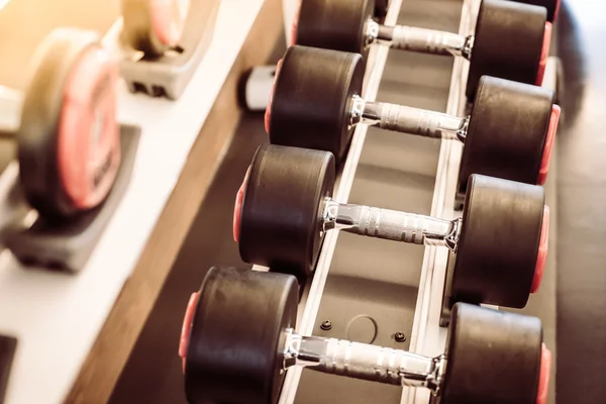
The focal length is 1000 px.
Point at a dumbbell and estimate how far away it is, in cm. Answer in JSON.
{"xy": [309, 214], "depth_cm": 109.8}
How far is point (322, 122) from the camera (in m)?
1.21
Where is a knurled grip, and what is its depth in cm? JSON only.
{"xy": [375, 363], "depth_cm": 104.0}
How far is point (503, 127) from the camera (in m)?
1.17
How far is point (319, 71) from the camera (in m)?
1.21
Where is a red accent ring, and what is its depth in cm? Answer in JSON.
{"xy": [541, 251], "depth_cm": 107.5}
